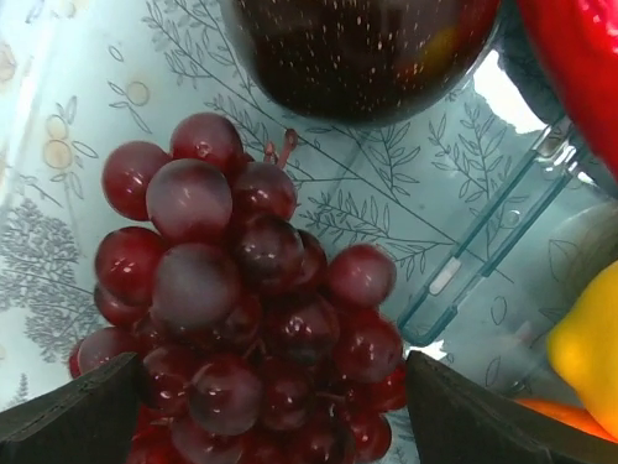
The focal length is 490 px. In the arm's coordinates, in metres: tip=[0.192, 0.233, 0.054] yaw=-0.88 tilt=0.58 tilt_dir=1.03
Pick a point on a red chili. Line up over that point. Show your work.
Red chili: pixel (605, 50)
Where the gripper would land: (272, 364)
Offset right in the picture ≈ 0.076 m
Offset up in the picture ≈ 0.085 m
Picture right, in the arm's axes = (cos(yaw), sin(yaw)) = (cos(-0.88), sin(-0.88)) = (0.637, -0.771)
Picture up, in the arm's axes = (-sin(yaw), cos(yaw)) = (0.771, 0.637)
Move = offset right · picture right + offset up · picture up = 0.076 · (0.637, -0.771) + 0.085 · (0.771, 0.637) = (0.114, -0.004) m
Goal = tip + move = (0.192, 0.233) + (0.114, -0.004) = (0.306, 0.229) m
Distance to move = √(0.114² + (-0.004)²) = 0.114 m
Lined up already (within 0.02 m)? 0.114 ≥ 0.02, so no
